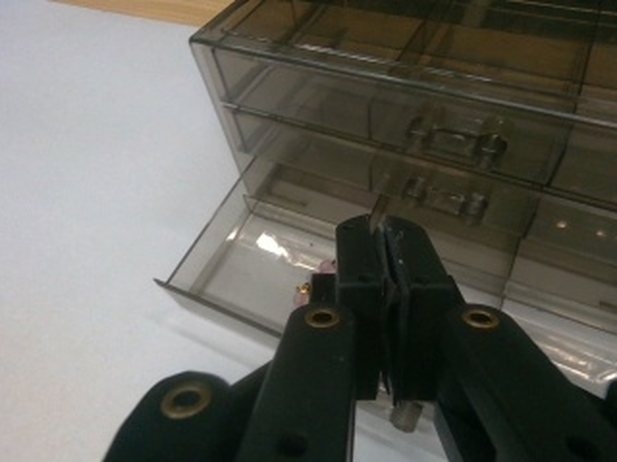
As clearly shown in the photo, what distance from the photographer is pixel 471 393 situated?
61mm

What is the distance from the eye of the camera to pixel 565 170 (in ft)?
0.458

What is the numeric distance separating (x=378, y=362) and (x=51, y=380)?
0.197 m

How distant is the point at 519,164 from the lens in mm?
146

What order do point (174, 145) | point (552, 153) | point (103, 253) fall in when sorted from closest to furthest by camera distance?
point (552, 153) → point (103, 253) → point (174, 145)

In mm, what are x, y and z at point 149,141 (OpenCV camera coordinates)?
(-114, -64, 308)

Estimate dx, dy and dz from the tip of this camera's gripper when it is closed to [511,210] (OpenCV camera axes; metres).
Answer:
(0.066, -0.015, 0.052)

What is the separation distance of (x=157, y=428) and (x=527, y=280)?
0.195 meters

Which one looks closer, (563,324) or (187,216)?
(563,324)

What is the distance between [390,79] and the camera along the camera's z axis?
0.149 m

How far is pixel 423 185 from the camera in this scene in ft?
0.584

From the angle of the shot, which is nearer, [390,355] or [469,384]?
[469,384]

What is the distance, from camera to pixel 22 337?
0.755 ft

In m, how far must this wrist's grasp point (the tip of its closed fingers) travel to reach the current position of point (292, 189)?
0.152

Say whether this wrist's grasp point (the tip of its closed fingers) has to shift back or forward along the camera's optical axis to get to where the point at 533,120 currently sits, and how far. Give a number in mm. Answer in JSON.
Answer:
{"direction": "forward", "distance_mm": 21}

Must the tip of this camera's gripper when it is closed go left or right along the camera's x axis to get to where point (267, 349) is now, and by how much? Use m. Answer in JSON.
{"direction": "left", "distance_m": 0.036}

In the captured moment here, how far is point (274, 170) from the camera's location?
261 mm

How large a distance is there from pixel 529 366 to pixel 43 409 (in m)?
0.224

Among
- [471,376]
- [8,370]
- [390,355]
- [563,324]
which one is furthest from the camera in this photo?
[8,370]

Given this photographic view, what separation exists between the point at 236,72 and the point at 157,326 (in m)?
0.133

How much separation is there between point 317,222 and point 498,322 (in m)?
0.176

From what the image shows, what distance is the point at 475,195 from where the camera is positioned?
167 mm

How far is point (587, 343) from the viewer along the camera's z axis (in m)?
0.180

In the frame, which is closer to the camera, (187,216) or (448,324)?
(448,324)

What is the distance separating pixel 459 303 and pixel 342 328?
0.024 metres

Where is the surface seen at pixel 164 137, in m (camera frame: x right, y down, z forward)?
(-0.103, -0.067, 0.308)

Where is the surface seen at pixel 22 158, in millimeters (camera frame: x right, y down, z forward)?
(-208, -53, 317)
